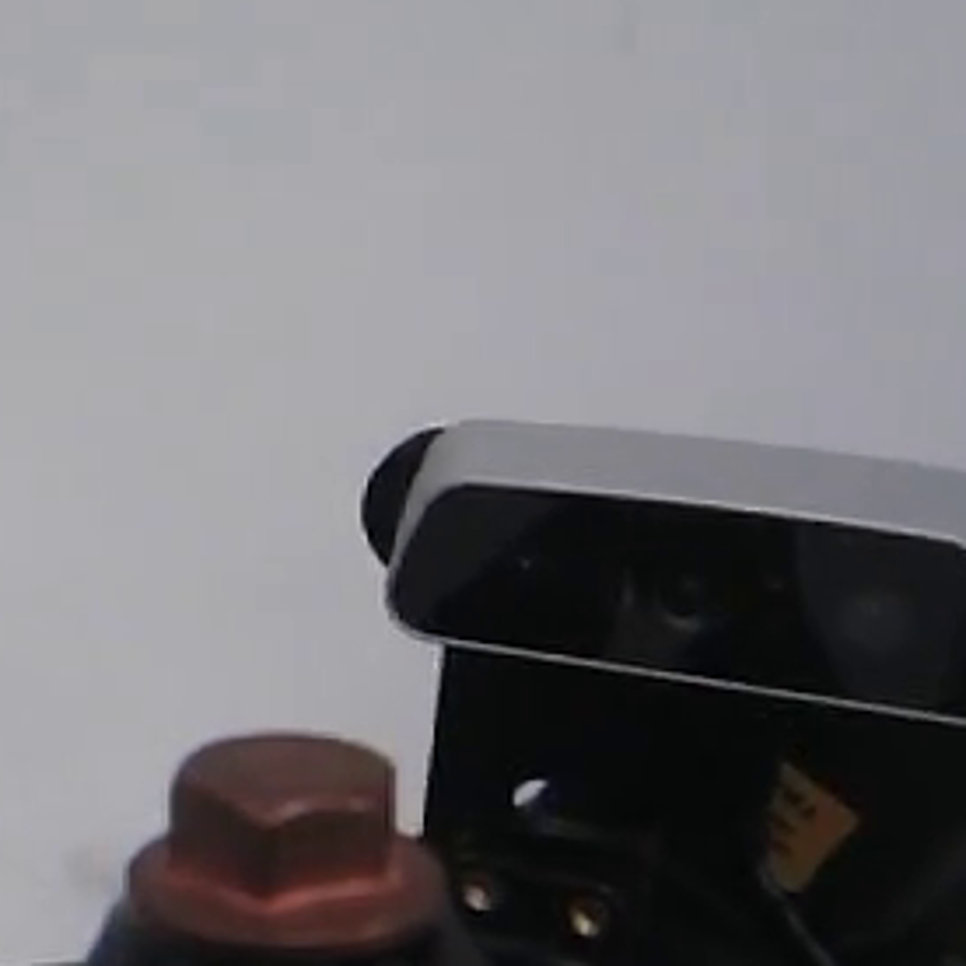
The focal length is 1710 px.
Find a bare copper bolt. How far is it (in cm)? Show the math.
Position in the image: (281, 855)
Edges: (283, 947), (290, 738)
Span in the image = √((290 − 283)² + (947 − 738)²) = 209 px
Actual span ≈ 1.3 cm
Depth = focal length × actual span ÷ span in the image = 1710 × 1.3 ÷ 209 = 10.6 cm
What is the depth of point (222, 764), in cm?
10.6
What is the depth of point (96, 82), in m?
0.72
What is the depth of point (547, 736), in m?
0.23
